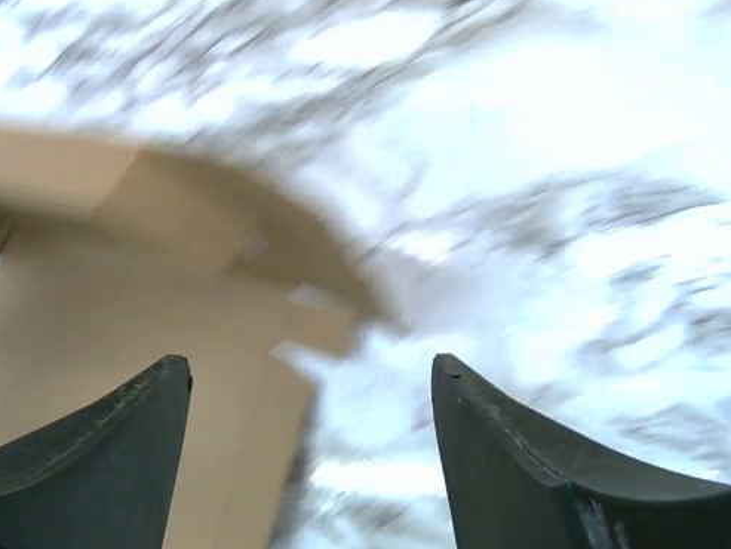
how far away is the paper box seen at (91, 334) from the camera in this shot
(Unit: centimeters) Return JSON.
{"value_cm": 31.6}
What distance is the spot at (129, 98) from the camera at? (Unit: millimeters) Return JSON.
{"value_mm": 328}
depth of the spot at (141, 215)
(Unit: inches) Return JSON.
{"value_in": 6.6}
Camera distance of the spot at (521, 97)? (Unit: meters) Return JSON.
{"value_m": 0.265}
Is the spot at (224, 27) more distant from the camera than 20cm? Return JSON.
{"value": true}
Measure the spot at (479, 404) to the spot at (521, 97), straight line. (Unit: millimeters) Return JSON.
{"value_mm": 194}
